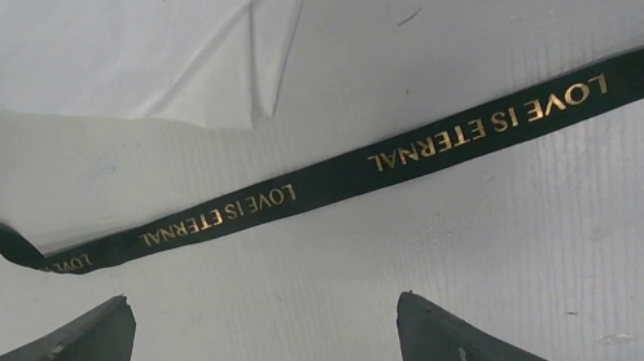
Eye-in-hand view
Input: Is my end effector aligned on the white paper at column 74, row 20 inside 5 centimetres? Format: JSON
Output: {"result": false}
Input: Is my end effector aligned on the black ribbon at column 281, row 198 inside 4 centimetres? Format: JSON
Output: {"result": false}
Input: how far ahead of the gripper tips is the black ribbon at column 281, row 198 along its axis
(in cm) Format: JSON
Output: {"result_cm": 13.2}
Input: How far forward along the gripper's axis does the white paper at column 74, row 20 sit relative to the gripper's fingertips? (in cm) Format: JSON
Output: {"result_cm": 23.0}
